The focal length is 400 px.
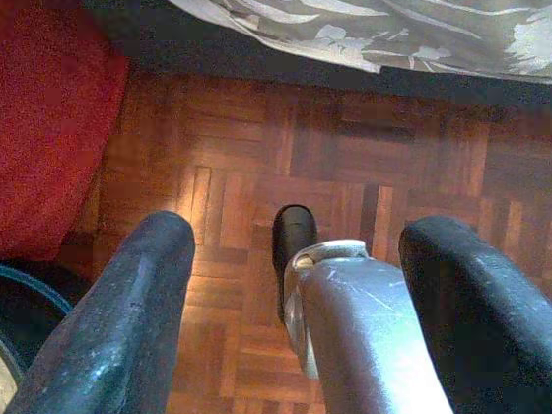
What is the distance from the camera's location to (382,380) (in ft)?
0.43

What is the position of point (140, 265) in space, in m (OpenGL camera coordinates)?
(-0.024, -0.011, -0.070)

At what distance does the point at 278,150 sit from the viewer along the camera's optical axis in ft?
2.12

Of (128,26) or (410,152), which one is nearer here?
(128,26)

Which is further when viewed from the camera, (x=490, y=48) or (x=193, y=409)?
(x=193, y=409)

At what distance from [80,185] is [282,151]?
1.016 ft

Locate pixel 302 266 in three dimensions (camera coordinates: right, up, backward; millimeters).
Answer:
(25, -59, -389)

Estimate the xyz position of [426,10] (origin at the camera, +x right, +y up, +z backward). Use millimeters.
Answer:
(125, 164, -331)

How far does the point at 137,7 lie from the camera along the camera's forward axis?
0.39 meters

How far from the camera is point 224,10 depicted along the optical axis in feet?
1.17

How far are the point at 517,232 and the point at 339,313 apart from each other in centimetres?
62.4

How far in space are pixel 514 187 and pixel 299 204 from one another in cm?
36.6

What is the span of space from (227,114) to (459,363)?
1.972ft

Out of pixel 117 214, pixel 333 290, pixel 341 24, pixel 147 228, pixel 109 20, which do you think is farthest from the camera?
pixel 117 214

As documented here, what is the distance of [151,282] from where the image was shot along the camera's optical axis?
68mm

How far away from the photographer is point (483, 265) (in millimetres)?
73

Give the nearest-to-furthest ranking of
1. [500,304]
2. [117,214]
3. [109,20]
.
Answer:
[500,304] < [109,20] < [117,214]

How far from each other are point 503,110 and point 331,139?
292mm

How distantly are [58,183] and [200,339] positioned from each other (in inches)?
13.00

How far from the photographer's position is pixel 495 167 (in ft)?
2.18

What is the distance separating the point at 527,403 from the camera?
0.191 feet

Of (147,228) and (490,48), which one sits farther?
(490,48)

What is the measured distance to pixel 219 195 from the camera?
0.64 m
